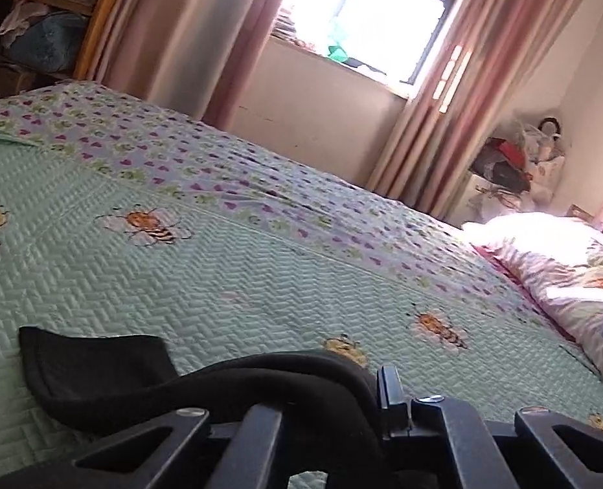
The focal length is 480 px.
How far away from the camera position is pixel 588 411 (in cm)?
79.7

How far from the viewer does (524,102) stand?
249.8cm

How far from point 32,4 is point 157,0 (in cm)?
60.6

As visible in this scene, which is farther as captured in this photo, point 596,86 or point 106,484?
point 596,86

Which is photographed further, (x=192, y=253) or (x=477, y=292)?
(x=477, y=292)

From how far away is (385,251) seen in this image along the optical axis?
1.199 metres

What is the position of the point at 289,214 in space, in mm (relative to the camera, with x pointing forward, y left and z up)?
(1146, 29, 71)

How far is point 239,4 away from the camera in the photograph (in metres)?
2.110

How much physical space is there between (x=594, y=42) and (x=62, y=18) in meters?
2.878

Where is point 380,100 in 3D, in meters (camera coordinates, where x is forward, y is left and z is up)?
(2.495, -0.409, 0.774)

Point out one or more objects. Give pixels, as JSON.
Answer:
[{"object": "black garment", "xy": [99, 373]}]

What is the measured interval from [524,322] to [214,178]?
0.856 metres

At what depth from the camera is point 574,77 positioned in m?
2.452

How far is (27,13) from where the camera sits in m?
1.762

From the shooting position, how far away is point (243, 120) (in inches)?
96.73

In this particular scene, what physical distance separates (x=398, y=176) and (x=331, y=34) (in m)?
0.914

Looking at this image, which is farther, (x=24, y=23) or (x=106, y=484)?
(x=24, y=23)

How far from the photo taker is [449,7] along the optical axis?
8.917 ft
